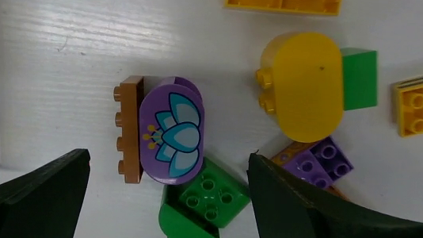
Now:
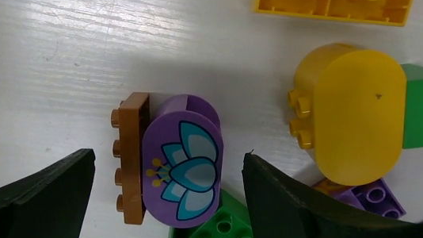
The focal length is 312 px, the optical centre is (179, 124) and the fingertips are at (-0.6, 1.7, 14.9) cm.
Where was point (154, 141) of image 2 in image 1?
[149, 110]
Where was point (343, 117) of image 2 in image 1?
[296, 86]
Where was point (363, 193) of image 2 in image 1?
[319, 152]
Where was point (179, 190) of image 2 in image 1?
[170, 151]
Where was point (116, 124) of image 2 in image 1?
[118, 98]
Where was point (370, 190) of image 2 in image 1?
[323, 148]
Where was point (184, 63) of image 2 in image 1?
[173, 53]
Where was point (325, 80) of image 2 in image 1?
[281, 56]
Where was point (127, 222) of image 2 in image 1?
[127, 182]
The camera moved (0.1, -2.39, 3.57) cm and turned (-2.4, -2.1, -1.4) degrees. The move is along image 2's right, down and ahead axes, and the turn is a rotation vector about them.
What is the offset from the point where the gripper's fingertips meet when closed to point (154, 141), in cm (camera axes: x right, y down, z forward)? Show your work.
Same point in image 1: (149, 110)
Lens distortion: small
With the camera's turn undone = (149, 110) rotated by (2.4, 2.1, 1.4) degrees = (161, 96)
Shift in y = 96 - 141 = -45 px
Pixels from centre = 96 - 124 = -28 px
Depth = (focal length * move down - pixels from centre * move ahead) / shift = (312 * (-2.39) - (-28) * 3.57) / (-45) = (-745.68 - (-99.96)) / (-45) = -645.72 / (-45) = 14.3 cm
Right of the camera = (x - centre x) * depth / focal length = (154 - 179) * 14.3 / 312 = -1.1 cm
Down from the camera = (y - centre y) * depth / focal length = (141 - 124) * 14.3 / 312 = 0.8 cm
Offset = (right, down, depth) - fingertips = (-1.1, 0.8, 14.3) - (-0.6, 1.7, 14.9) = (-0.5, -0.9, -0.6) cm
Between the fingers? yes
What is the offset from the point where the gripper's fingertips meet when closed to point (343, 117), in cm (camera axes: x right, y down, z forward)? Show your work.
Same point in image 1: (296, 86)
Lens distortion: small
With the camera's turn undone = (296, 86) rotated by (2.4, 2.1, 1.4) degrees = (311, 75)
Shift in y = 75 - 117 = -42 px
Pixels from centre = 75 - 124 = -49 px
Depth = (focal length * move down - pixels from centre * move ahead) / shift = (312 * (-2.39) - (-49) * 3.57) / (-42) = (-745.68 - (-174.93)) / (-42) = -570.75 / (-42) = 13.6 cm
Right of the camera = (x - centre x) * depth / focal length = (343 - 179) * 13.6 / 312 = 7.1 cm
Down from the camera = (y - centre y) * depth / focal length = (117 - 124) * 13.6 / 312 = -0.3 cm
Offset = (right, down, depth) - fingertips = (7.1, -0.3, 13.6) - (-0.6, 1.7, 14.9) = (7.7, -2.0, -1.3) cm
Between the fingers? no
